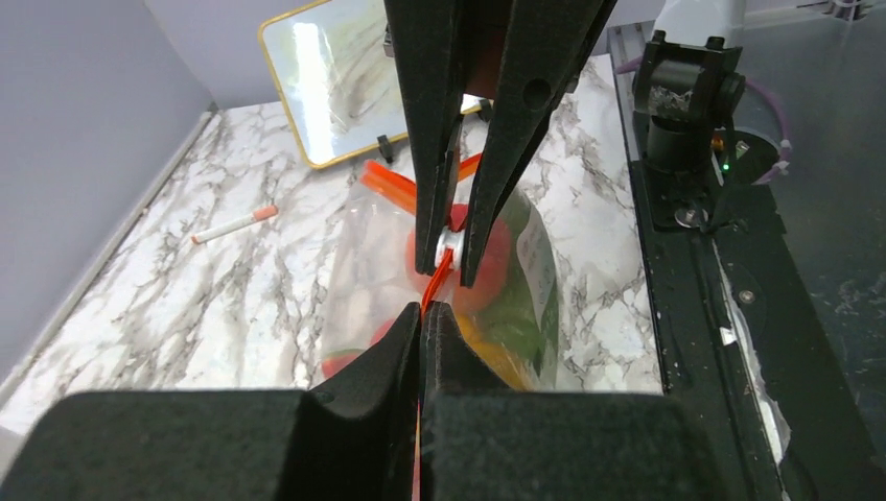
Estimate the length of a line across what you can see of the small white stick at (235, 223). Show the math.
Real span ≈ 12.4 cm
Edge pixels: (192, 240), (276, 208)
Span in pixels = √((276 − 192)² + (240 − 208)²) = 90 px
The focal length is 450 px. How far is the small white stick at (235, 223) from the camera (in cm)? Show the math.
Distance from the camera = focal length × real span / span in pixels = 450 × 12.4 / 90 = 62.0 cm
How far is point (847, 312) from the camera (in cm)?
36.4
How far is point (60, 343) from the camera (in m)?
0.56
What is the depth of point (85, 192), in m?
0.66
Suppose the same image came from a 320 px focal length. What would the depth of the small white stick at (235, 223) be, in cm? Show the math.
Distance from the camera = focal length × real span / span in pixels = 320 × 12.4 / 90 = 44.1 cm
